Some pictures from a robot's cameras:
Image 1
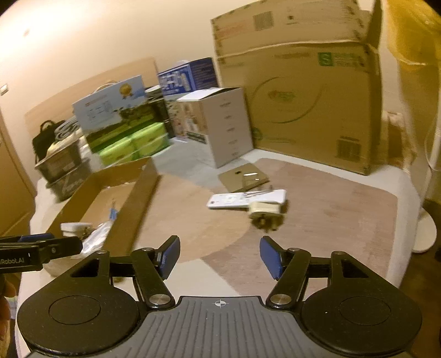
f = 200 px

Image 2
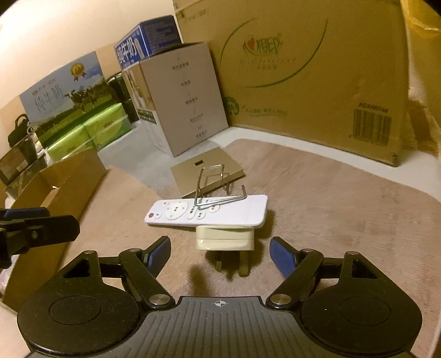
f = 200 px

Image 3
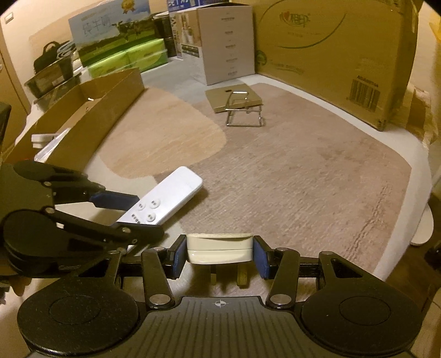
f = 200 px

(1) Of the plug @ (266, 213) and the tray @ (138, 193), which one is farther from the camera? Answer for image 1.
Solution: That would be the tray.
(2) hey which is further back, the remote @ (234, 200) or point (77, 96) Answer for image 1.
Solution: Looks like point (77, 96).
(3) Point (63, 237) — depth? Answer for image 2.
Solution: 10.9 centimetres, roughly.
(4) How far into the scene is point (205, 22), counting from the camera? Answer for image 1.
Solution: Approximately 107.2 centimetres.
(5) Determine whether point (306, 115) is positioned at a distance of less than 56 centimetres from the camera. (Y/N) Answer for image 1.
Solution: Y
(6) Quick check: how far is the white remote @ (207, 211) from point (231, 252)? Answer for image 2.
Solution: Estimated: 4.9 centimetres.
